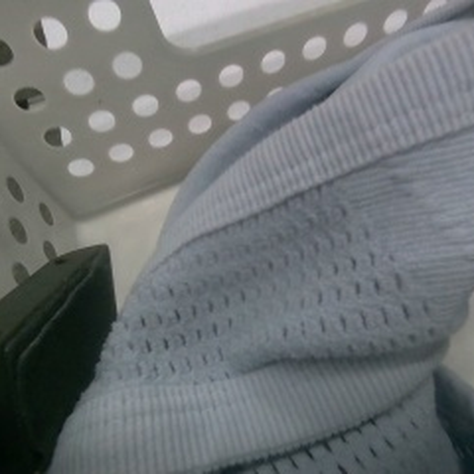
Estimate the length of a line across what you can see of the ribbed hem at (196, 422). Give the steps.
Real size ≈ 5.2 cm
Edges: (62, 439), (401, 397)
Size in the image = √((401 − 62)² + (439 − 397)²) = 342 px
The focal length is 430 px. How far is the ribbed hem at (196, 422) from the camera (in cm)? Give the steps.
Depth = focal length × real size ÷ size in the image = 430 × 5.2 ÷ 342 = 6.5 cm
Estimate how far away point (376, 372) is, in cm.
6.5
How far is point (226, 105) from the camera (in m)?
0.149
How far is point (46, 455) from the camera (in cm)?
6.4
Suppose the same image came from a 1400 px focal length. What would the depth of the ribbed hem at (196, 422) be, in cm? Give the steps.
Depth = focal length × real size ÷ size in the image = 1400 × 5.2 ÷ 342 = 21.3 cm
